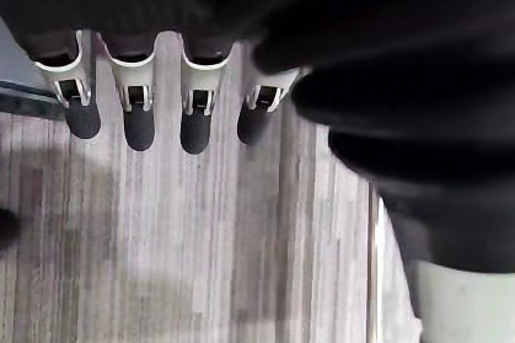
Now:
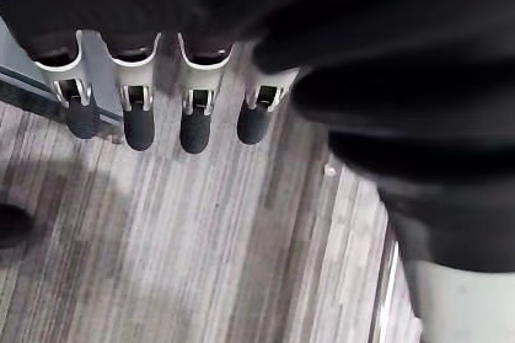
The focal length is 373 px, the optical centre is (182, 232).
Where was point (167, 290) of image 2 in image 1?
[166, 260]
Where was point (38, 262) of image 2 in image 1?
[33, 258]
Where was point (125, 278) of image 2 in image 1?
[122, 257]
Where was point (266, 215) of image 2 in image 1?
[249, 166]
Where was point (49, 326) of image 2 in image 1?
[58, 316]
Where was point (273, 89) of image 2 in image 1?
on the gripper
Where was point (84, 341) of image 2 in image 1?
[94, 323]
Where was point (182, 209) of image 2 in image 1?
[164, 178]
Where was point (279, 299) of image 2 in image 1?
[276, 247]
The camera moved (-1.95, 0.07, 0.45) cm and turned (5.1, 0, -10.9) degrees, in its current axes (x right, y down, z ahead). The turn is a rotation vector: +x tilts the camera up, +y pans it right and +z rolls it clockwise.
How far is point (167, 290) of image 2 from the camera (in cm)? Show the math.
In image 1: (166, 260)
Lens distortion: small
With the camera's turn undone = (166, 260) rotated by (-5.1, 0, 10.9) degrees = (158, 290)
Parallax in x = 158 - 167 = -9 px, too small to triangulate
Estimated depth ~ 68.8 cm
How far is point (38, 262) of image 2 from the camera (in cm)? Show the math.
In image 1: (33, 258)
Lens distortion: small
With the camera's turn undone = (33, 258) rotated by (-5.1, 0, 10.9) degrees = (27, 262)
Parallax in x = 27 - 38 = -11 px
Pixels from centre = 27 - 182 = -155 px
Depth = (focal length * move right - pixels from centre * move ahead) / parallax = (373 * (-1.95) - (-155) * 0.45) / (-11) = (-727.35 - (-69.75)) / (-11) = -657.6 / (-11) = 59.8 cm
